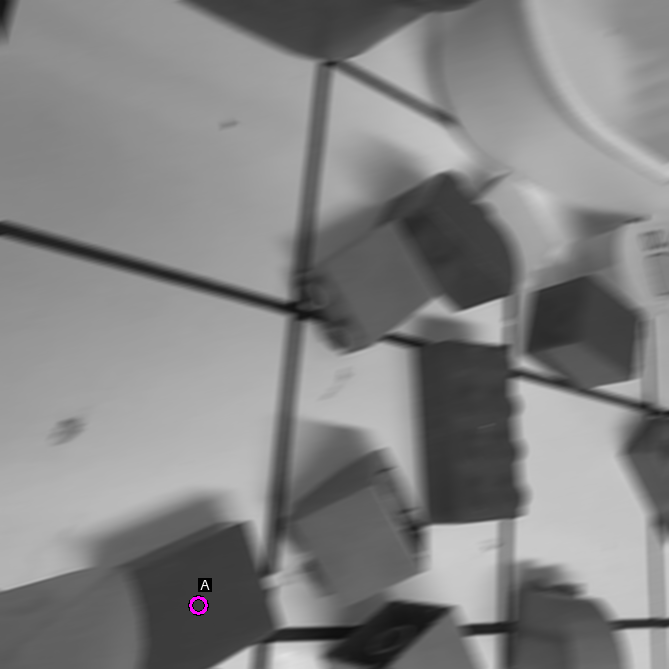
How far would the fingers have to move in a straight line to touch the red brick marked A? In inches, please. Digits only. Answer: 4.7
